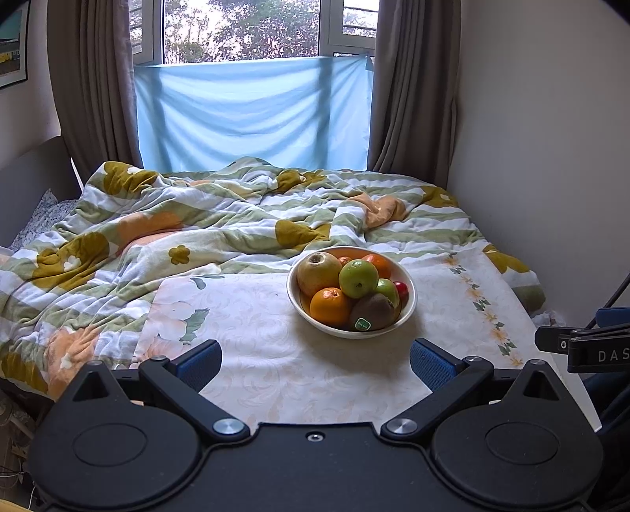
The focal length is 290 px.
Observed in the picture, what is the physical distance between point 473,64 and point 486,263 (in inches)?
43.81

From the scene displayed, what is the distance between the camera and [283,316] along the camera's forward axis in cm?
42.7

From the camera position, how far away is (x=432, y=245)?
89.7 centimetres

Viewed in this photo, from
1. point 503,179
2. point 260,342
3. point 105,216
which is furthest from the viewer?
point 503,179

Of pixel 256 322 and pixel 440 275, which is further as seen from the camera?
pixel 440 275

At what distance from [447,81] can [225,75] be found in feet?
3.680

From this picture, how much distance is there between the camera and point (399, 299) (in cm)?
40.9

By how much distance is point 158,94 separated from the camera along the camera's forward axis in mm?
1179

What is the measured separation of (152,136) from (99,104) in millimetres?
396

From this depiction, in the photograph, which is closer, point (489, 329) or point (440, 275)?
point (489, 329)

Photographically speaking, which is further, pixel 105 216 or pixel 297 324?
pixel 105 216

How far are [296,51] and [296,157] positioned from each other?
23.81 inches

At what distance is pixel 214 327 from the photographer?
1.316ft

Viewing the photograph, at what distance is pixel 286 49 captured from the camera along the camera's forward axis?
1168 millimetres

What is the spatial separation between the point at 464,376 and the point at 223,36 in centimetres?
166.7

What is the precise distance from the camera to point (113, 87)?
3.063 feet

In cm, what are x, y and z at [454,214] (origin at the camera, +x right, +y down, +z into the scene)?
(54.7, -23.7, 104.6)

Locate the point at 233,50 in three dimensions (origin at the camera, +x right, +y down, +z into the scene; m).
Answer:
(-0.418, -1.143, 1.126)

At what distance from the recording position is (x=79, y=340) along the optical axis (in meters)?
0.559

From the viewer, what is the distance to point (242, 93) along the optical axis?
1.272 metres

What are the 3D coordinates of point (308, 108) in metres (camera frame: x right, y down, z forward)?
(-0.035, -0.879, 1.378)

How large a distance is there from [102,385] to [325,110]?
1.612 m

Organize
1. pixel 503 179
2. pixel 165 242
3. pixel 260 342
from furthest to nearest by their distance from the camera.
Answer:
pixel 503 179, pixel 165 242, pixel 260 342
